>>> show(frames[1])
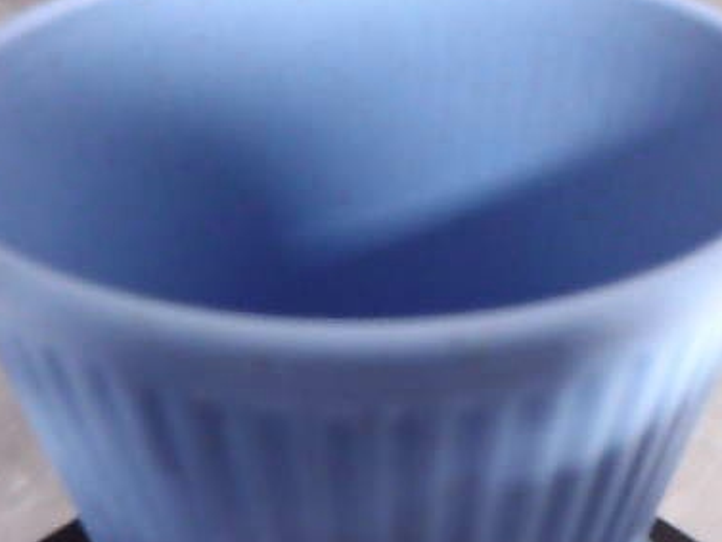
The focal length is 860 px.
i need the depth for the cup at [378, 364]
0.054 m

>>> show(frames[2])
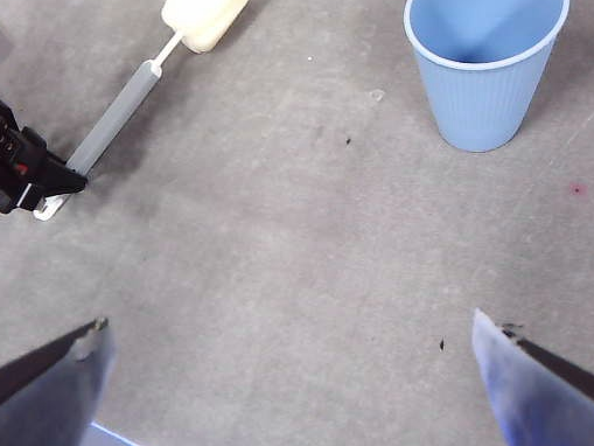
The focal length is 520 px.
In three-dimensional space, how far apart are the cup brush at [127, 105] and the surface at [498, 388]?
0.413 m

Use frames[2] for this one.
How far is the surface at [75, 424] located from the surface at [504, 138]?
0.324 m

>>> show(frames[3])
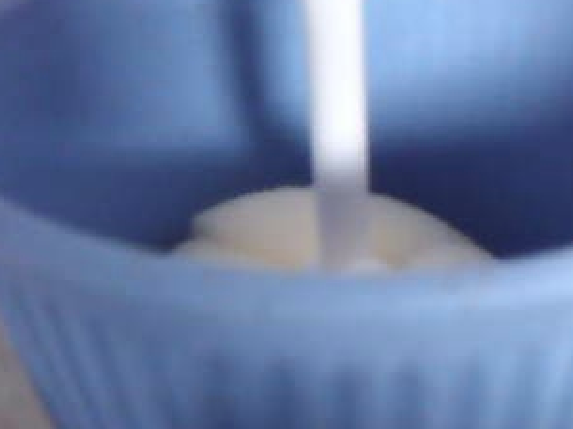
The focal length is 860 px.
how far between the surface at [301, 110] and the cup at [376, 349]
0.071 m

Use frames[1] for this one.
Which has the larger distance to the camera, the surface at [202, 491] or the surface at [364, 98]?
The surface at [364, 98]

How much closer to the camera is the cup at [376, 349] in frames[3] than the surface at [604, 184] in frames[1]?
0.054 m

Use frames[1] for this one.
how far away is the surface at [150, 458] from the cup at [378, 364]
0.022 m

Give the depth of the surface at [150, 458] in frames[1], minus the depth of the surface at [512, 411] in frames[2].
-0.047 m

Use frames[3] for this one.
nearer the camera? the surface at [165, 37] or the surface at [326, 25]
The surface at [326, 25]

